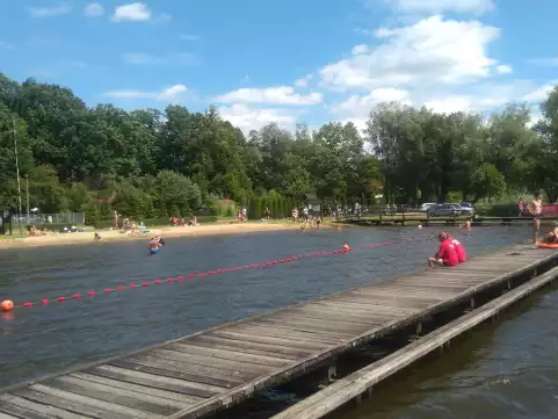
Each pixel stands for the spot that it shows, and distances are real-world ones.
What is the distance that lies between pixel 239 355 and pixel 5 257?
30218mm

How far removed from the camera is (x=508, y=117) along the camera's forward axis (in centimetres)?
6844

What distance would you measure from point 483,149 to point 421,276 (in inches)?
2269

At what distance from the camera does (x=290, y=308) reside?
36.8ft

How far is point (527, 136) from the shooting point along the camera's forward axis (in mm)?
63429

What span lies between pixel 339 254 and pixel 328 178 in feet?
167

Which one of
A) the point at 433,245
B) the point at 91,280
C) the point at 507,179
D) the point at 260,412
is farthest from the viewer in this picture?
the point at 507,179

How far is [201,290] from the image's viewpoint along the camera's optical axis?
61.3 ft

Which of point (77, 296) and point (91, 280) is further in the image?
point (91, 280)

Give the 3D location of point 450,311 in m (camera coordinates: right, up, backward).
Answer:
(3.96, -2.36, -13.08)

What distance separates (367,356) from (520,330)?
3.82m

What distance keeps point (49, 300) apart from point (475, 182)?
58832 mm

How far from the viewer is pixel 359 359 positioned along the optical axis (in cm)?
1022

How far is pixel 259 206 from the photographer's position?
2712 inches

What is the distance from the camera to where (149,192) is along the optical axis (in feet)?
242

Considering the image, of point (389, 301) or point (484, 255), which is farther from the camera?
point (484, 255)

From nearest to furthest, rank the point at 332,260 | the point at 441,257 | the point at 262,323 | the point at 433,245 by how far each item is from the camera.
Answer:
1. the point at 262,323
2. the point at 441,257
3. the point at 332,260
4. the point at 433,245

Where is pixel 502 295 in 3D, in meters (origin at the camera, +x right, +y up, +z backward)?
(5.49, -2.11, -13.85)

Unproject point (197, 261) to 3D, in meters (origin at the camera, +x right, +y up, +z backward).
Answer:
(-3.93, -2.54, -27.98)

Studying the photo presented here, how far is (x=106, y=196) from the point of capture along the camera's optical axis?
7692 cm

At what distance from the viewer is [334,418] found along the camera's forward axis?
7.41 metres

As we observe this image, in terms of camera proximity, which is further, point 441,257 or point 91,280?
point 91,280

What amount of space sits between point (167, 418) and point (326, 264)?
1967 cm
